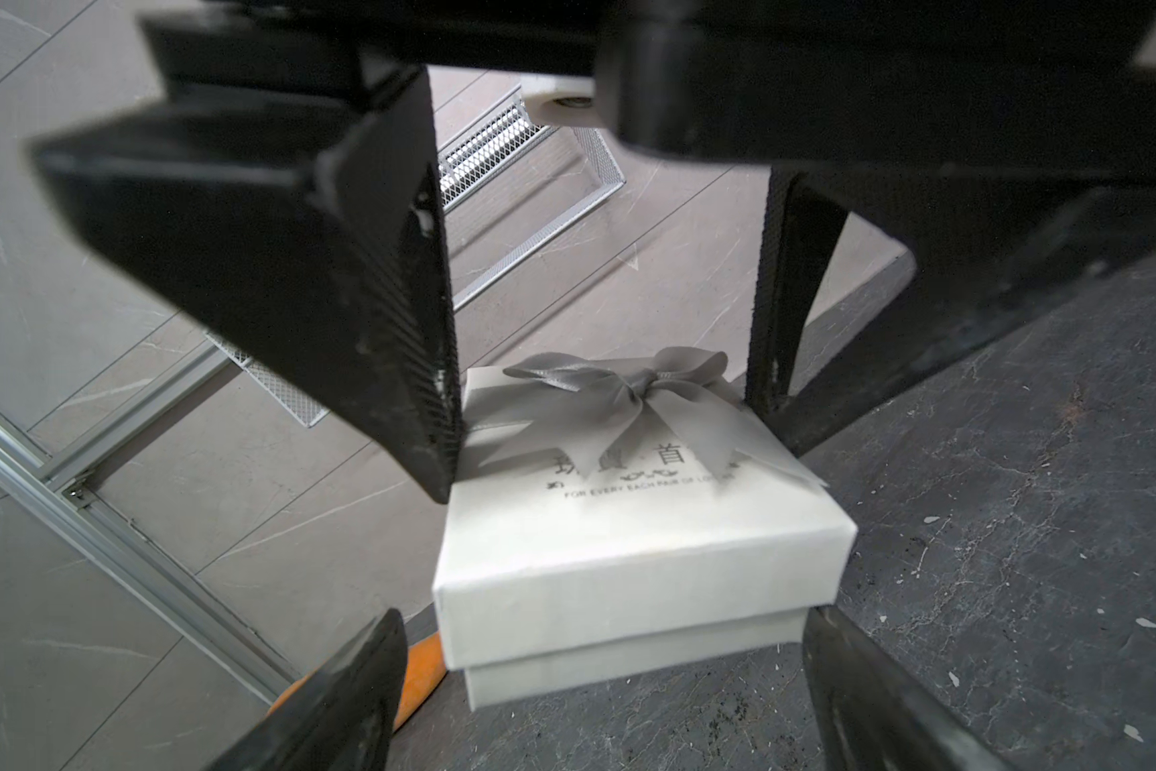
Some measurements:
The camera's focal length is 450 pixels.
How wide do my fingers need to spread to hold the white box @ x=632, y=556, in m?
0.072
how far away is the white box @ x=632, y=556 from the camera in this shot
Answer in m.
0.077
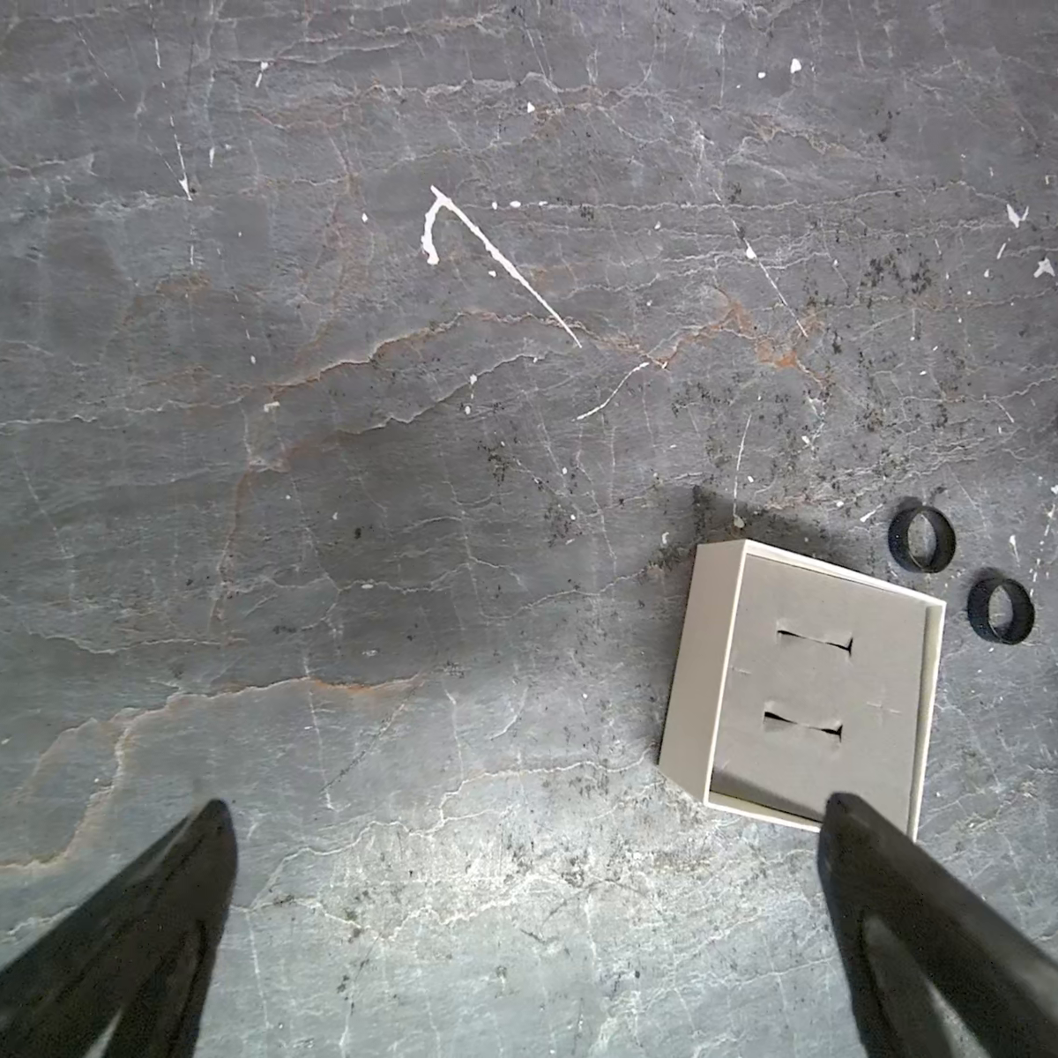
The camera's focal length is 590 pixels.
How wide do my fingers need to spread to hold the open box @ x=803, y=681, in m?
0.079
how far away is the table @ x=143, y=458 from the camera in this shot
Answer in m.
0.174
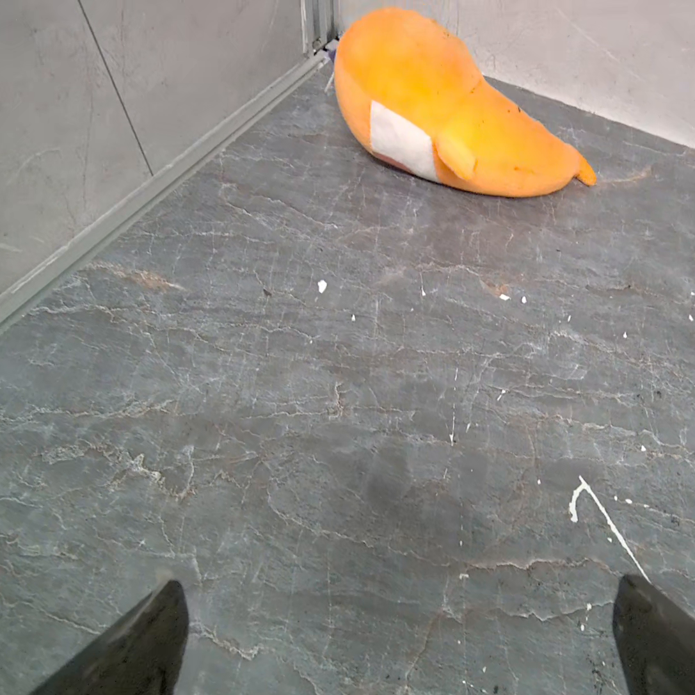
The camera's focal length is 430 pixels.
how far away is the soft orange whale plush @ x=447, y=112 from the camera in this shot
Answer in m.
0.311
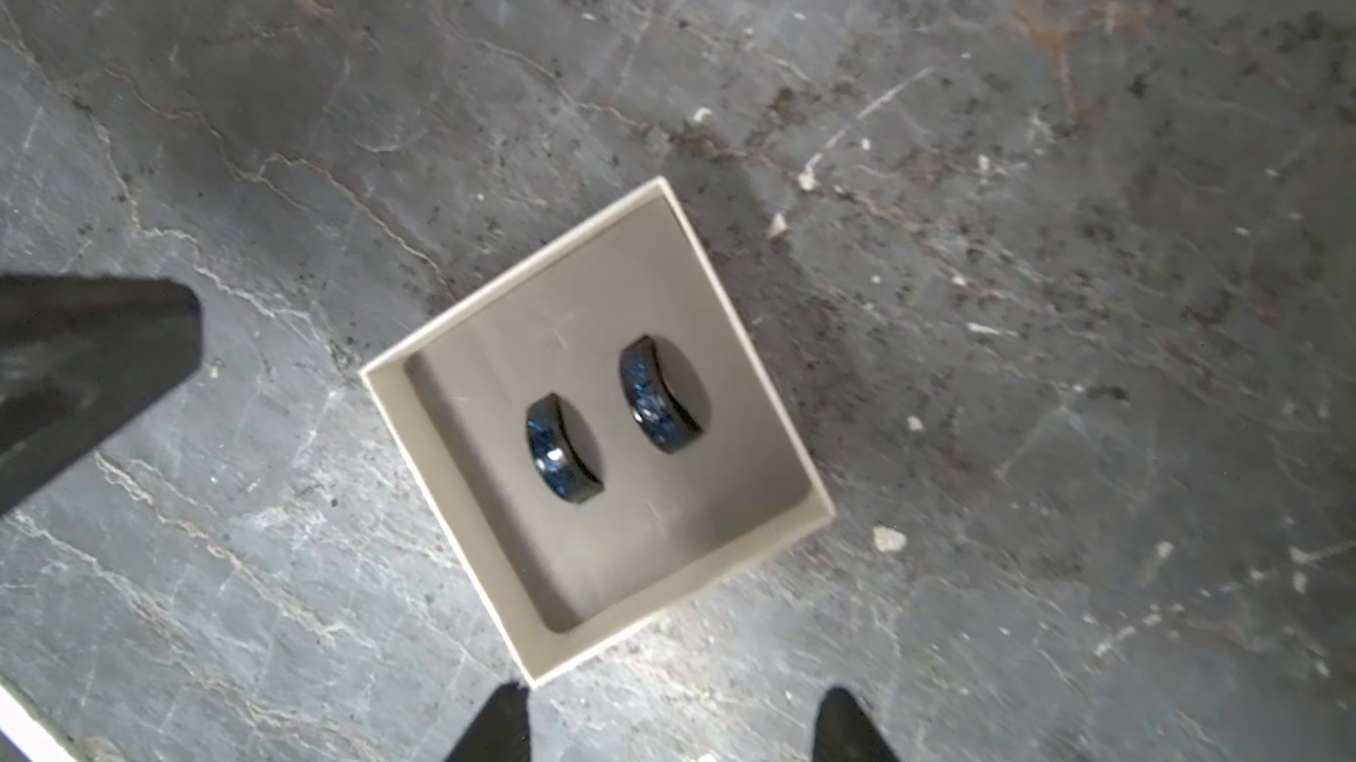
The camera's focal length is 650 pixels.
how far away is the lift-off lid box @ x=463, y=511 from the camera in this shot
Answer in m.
0.159
